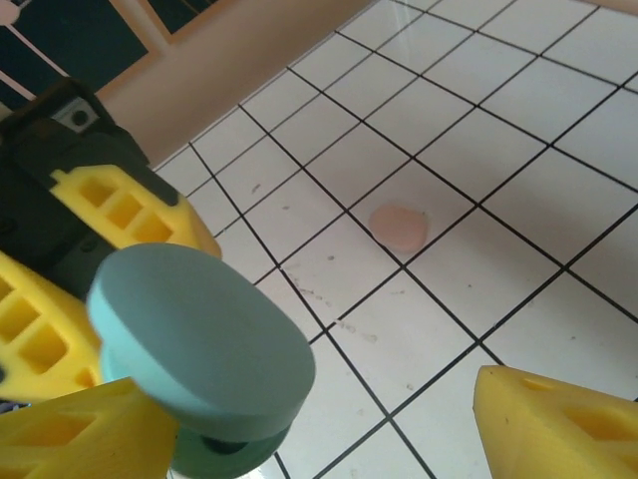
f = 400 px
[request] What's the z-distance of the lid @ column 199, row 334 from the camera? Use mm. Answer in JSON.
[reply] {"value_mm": 85}
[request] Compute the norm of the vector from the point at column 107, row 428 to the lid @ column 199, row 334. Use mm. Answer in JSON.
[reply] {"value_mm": 25}
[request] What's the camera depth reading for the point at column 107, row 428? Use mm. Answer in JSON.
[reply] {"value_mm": 65}
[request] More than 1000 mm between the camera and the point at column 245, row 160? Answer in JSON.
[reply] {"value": false}
